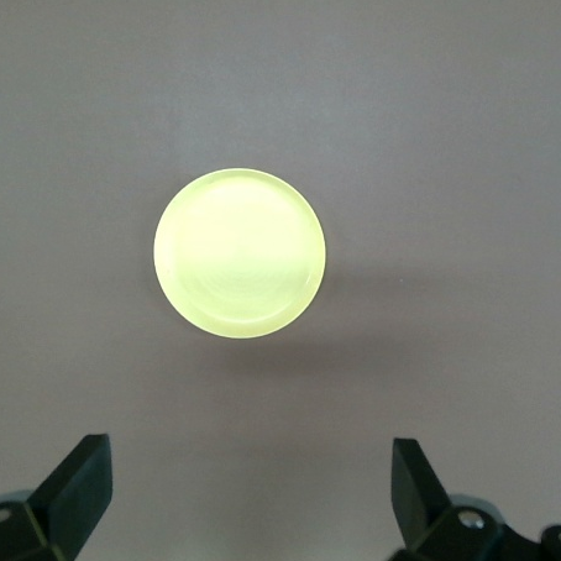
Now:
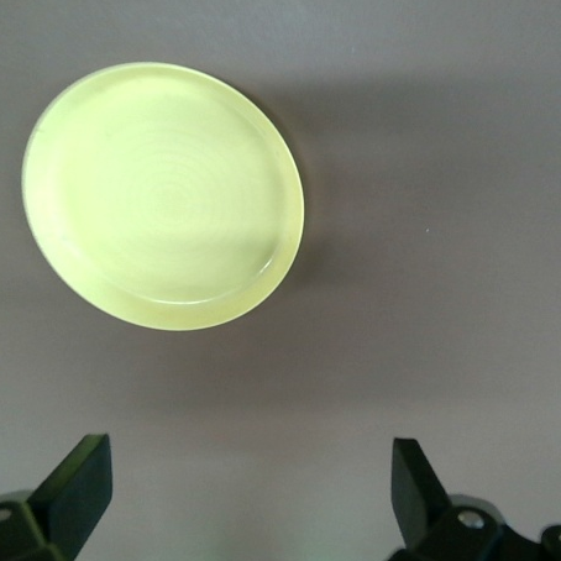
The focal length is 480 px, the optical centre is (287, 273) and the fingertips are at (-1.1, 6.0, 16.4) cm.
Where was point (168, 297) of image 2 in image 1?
[229, 316]
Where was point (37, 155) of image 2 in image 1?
[166, 216]
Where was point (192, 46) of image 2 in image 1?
[267, 162]
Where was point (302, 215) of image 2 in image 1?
[323, 264]
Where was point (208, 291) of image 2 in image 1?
[256, 313]
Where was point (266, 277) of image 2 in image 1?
[295, 305]
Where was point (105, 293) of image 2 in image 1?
[189, 309]
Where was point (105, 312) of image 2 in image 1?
[187, 320]
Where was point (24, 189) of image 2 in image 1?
[155, 235]
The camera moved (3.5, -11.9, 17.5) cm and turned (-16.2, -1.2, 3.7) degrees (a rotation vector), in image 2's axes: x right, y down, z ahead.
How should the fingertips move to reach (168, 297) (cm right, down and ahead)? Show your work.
In image 1: (229, 316)
Lens distortion: small
Without the rotation = (229, 316) rotated by (16.2, 1.2, -3.7) degrees = (237, 183)
Disparity in y = 183 - 297 = -114 px
Pixels from centre = 183 - 273 = -90 px
Depth = (focal length * move down - pixels from centre * move ahead) / disparity = (480 * (-11.9) - (-90) * 17.5) / (-114) = (-5712 - (-1575)) / (-114) = -4137 / (-114) = 36.3 cm
Right of the camera = (x - centre x) * depth / focal length = (168 - 287) * 36.3 / 480 = -9.0 cm
Down from the camera = (y - centre y) * depth / focal length = (297 - 273) * 36.3 / 480 = 1.8 cm
From the fingertips = (right, down, depth) - fingertips = (-9.0, 1.8, 36.3) - (-1.1, 6.0, 16.4) = (-7.9, -4.2, 19.9) cm
Would the fingertips close on that exact spot? no
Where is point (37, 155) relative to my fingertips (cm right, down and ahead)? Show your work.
In image 1: (166, 216)
Lens distortion: small
Without the rotation = (166, 216) rotated by (16.2, 1.2, -3.7) degrees = (160, 79)
Disparity in x = 160 - 37 = 123 px
Pixels from centre = 160 - 287 = -127 px
Depth = (focal length * move right - pixels from centre * move ahead) / disparity = (480 * 3.5 - (-127) * 17.5) / 123 = (1680 - (-2222.5)) / 123 = 3902.5 / 123 = 31.7 cm
Right of the camera ≈ -16.7 cm
Down from the camera ≈ -7.9 cm
From the fingertips = (right, down, depth) - fingertips = (-16.7, -7.9, 31.7) - (-1.1, 6.0, 16.4) = (-15.6, -13.9, 15.3) cm
Would the fingertips close on that exact spot? no
